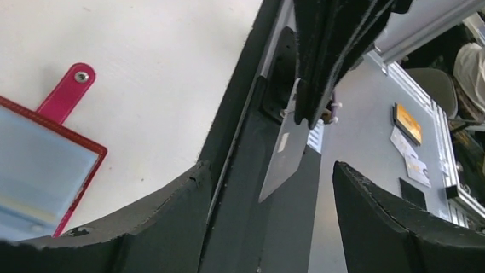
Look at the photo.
(1) 3 cm forward along the gripper axis — would that still leave it short of the red bifold card holder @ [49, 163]?
A. Yes
B. No
Solution: A. Yes
(2) What's the sideways correction so the jaws line up with the red bifold card holder?
A. right: 17 cm
B. left: 17 cm
Solution: B. left: 17 cm
